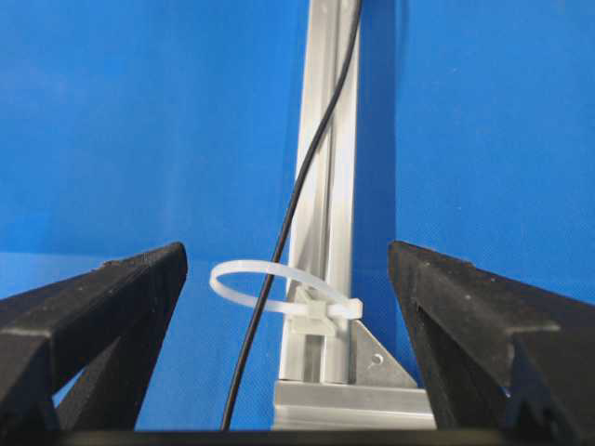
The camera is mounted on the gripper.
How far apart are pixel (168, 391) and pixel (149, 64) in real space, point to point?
7.9 in.
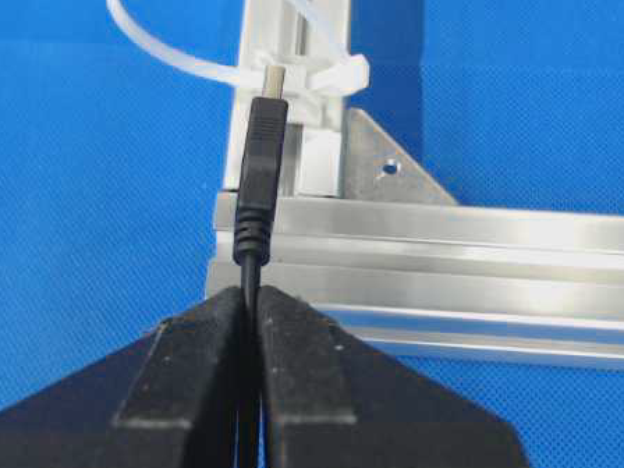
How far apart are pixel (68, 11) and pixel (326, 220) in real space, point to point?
4.8 in.
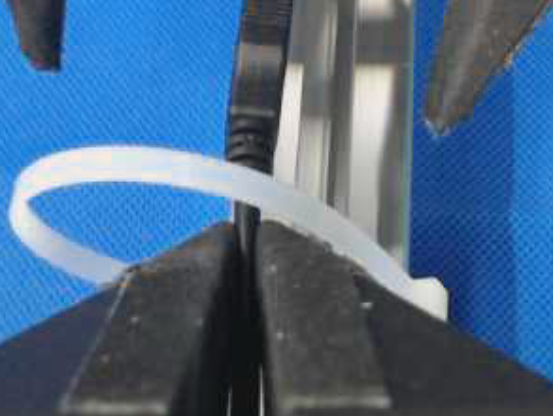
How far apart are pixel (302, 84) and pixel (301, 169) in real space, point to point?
0.7 in.
